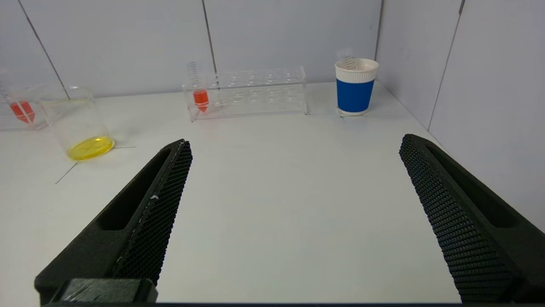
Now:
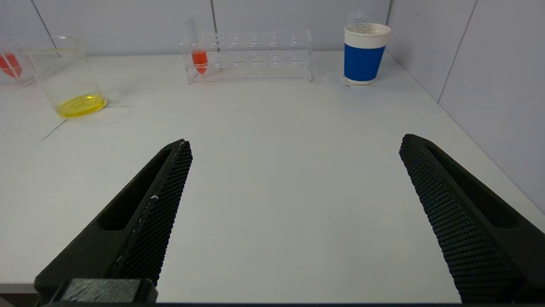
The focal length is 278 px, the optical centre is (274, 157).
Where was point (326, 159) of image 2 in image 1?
[324, 191]
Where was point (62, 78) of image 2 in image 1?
[74, 124]
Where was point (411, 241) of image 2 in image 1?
[409, 269]
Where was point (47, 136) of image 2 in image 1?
[59, 179]
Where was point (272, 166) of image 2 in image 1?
[273, 200]
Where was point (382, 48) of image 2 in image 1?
[371, 82]
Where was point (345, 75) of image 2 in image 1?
[339, 107]
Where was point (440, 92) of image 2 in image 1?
[429, 121]
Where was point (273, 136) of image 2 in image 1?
[272, 170]
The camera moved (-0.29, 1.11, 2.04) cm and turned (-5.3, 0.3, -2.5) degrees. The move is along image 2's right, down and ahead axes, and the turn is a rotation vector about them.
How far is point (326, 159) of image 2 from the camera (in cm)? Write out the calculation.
Same point in image 1: (324, 191)
Lens distortion: small
Corrected for the turn = (324, 191) rotated by (5.3, -0.3, 2.5) degrees = (321, 167)
Shift in y = 167 - 159 = 8 px, too small to triangulate
Depth ~ 34.4 cm
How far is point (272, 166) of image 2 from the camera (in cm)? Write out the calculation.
Same point in image 1: (273, 200)
Lens distortion: small
Corrected for the turn = (273, 200) rotated by (5.3, -0.3, 2.5) degrees = (270, 174)
Shift in y = 174 - 166 = 8 px, too small to triangulate
Depth ~ 33.8 cm
